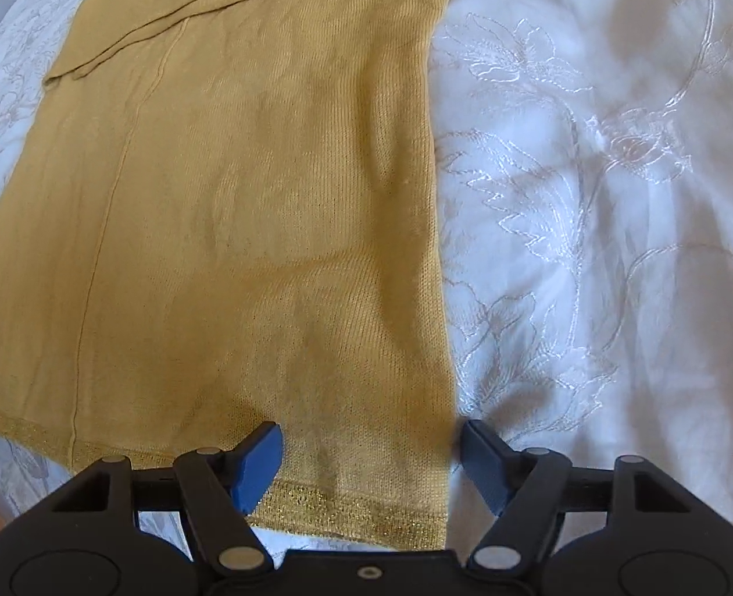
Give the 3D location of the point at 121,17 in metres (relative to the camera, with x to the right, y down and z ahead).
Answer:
(-0.248, -0.291, 0.316)

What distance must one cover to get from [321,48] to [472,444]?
21.3 centimetres

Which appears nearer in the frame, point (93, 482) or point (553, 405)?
point (93, 482)

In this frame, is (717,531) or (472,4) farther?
(472,4)

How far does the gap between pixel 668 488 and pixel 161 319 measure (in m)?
0.203

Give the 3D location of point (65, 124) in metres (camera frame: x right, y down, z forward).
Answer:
(-0.260, -0.156, 0.284)

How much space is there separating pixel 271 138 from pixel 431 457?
0.524ft

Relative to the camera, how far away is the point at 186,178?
208 mm

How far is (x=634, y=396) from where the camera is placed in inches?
4.82

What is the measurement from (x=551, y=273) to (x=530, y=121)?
69mm

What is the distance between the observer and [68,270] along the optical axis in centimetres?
22.2

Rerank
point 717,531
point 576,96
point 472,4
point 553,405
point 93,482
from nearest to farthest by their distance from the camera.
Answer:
point 717,531 → point 93,482 → point 553,405 → point 576,96 → point 472,4

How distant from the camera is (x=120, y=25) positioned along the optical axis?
1.013 ft

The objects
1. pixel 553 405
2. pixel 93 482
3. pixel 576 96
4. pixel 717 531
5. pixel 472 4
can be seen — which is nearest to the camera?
pixel 717 531

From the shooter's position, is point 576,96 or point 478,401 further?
point 576,96

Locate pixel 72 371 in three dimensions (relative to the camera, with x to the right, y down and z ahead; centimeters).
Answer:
(-16.6, 3.8, 19.9)

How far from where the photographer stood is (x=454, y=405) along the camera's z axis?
13.8 cm

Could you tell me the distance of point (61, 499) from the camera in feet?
0.208

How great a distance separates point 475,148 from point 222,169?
123mm

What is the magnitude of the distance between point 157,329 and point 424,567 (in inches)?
6.83

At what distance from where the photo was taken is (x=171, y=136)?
22.2cm

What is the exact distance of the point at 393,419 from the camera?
141mm

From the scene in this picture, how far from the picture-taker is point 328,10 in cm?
21.9
